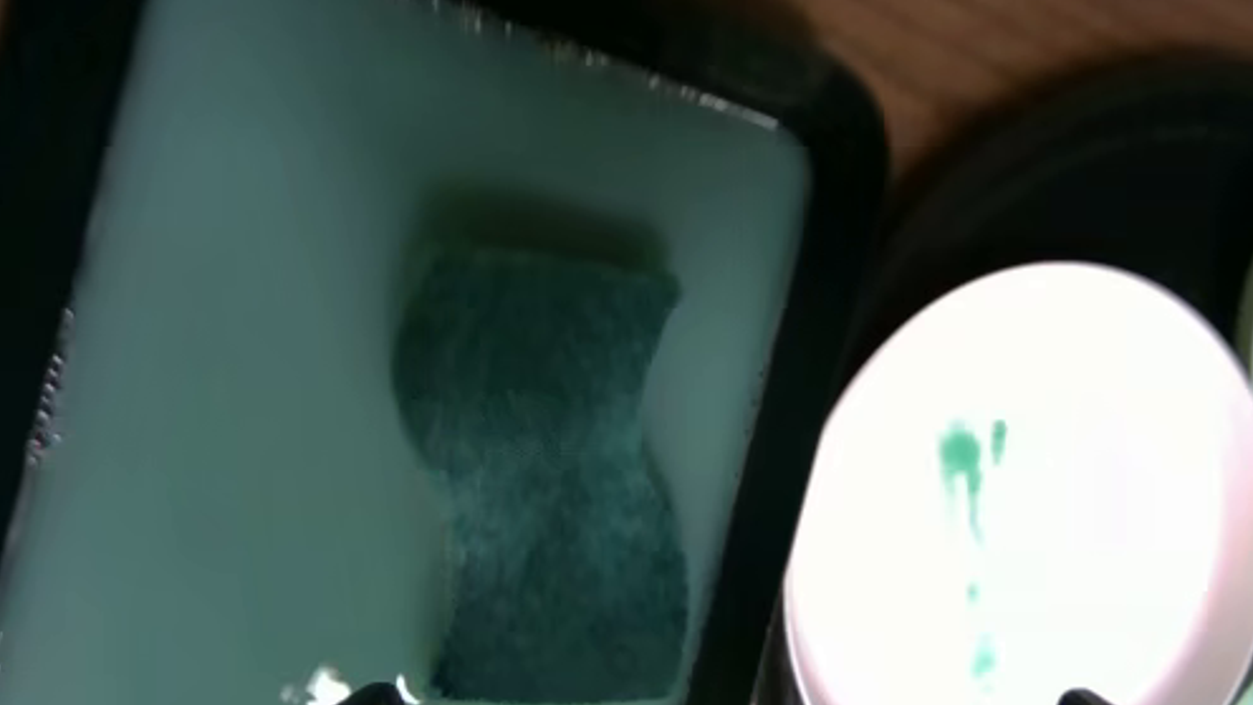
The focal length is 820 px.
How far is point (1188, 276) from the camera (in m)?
0.285
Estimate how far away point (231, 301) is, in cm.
20.1
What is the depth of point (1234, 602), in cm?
28.7
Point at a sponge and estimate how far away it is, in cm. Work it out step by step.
Pixel: (541, 478)
Opposite edges: (534, 251), (546, 703)
Span in the image = √((546 - 534)² + (703 - 251)²) = 452 px
Real span ≈ 11.3 cm
Depth = focal length × real span / span in the image = 820 × 11.3 / 452 = 20.5 cm
